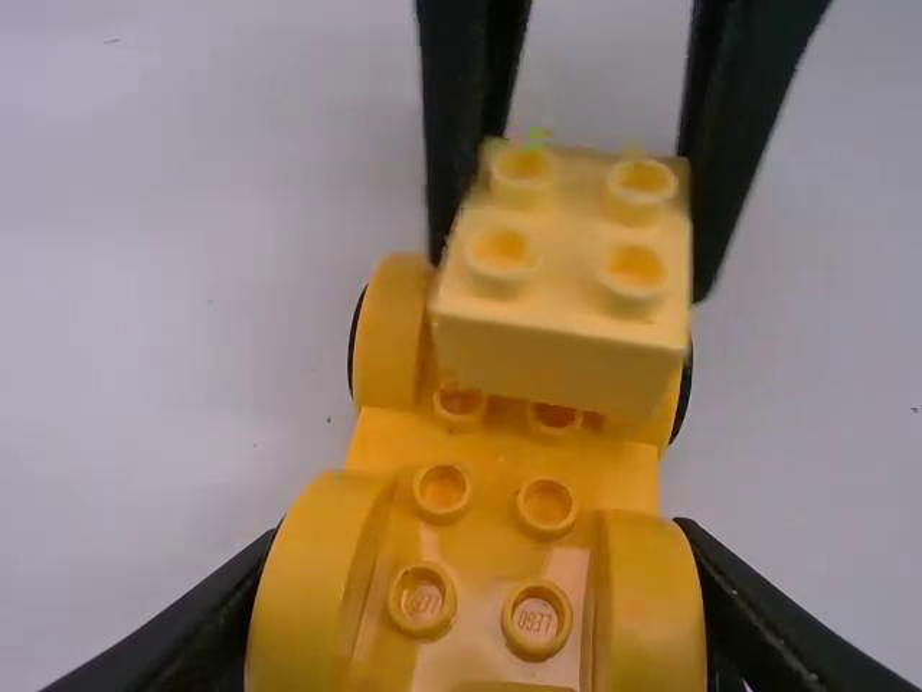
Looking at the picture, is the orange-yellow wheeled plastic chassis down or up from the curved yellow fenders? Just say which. Down.
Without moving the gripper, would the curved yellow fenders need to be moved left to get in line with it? Nope.
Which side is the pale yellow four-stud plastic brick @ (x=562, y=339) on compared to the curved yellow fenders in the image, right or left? Right.
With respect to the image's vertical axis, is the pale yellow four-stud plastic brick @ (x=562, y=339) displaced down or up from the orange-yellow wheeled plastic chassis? Up.
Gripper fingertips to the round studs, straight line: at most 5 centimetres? Yep.
